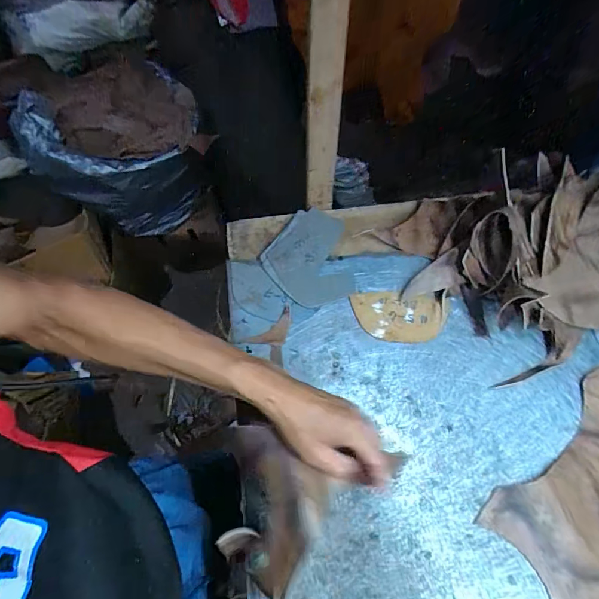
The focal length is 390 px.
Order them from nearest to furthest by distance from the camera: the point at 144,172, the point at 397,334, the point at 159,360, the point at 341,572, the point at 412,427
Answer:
the point at 159,360, the point at 341,572, the point at 412,427, the point at 397,334, the point at 144,172

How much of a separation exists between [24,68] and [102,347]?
1.137 m

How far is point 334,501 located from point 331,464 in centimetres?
8.1

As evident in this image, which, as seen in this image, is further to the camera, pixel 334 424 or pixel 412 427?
pixel 412 427

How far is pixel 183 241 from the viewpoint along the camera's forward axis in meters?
1.337

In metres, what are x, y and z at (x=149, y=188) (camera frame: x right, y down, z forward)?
(-0.431, -0.320, 1.121)

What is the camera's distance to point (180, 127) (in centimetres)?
107.9

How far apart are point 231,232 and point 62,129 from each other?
0.863m

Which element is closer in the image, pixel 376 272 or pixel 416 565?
pixel 416 565

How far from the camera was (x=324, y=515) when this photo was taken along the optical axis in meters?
0.418

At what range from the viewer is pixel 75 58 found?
1118 millimetres

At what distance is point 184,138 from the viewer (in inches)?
43.07

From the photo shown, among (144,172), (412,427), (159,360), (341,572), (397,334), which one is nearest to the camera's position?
(159,360)

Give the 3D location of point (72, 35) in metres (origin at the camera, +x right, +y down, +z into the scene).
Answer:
(-0.622, -0.724, 1.073)

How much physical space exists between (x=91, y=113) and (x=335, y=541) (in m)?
1.194

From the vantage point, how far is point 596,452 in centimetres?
45.1

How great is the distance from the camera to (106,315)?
0.336 meters

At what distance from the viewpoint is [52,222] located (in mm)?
1285

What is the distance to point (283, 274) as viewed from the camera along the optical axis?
1.744 feet

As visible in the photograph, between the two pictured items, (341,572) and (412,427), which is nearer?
(341,572)

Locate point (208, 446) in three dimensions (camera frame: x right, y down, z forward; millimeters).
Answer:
(-115, 185, 492)

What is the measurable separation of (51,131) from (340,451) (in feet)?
3.858

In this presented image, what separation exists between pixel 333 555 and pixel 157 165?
1.004m
